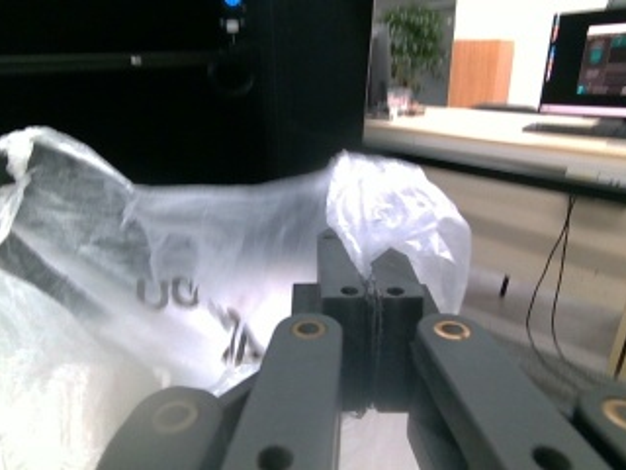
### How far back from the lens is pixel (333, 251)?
From the viewpoint of this photo, pixel (333, 251) is 111 millimeters away.

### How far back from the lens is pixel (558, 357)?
From the viewpoint of this photo, pixel (558, 357) is 1558 millimeters away.

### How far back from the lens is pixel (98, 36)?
From the viewpoint of this photo, pixel (98, 36) is 1169 millimeters away.

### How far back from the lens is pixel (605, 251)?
From the viewpoint of this photo, pixel (605, 251) is 1331 millimeters away.

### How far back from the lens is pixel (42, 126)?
From the viewpoint of this photo, pixel (42, 126) is 1113 millimeters away.

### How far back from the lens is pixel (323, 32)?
From the viewpoint of this photo, pixel (323, 32) is 1342 millimeters away.

